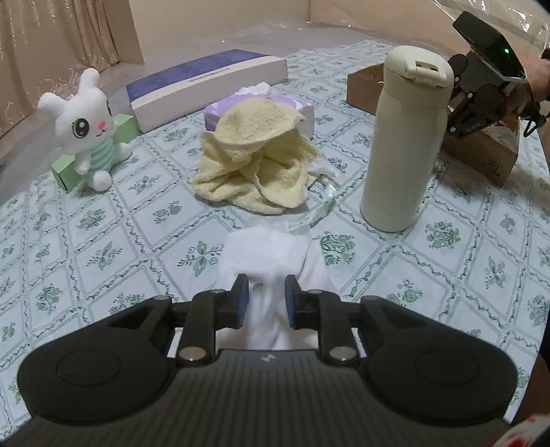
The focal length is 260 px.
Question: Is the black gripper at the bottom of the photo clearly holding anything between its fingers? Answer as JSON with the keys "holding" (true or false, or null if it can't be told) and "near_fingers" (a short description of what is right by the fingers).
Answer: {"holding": null, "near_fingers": "crumpled white cloth"}

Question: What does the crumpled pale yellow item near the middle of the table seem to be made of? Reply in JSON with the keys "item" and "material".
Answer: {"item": "crumpled pale yellow item", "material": "fabric"}

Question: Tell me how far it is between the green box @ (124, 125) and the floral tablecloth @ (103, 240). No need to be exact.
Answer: 0.25 m.

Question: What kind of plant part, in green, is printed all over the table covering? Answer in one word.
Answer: Leaves

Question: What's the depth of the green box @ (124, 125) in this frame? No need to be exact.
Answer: 0.41 m.

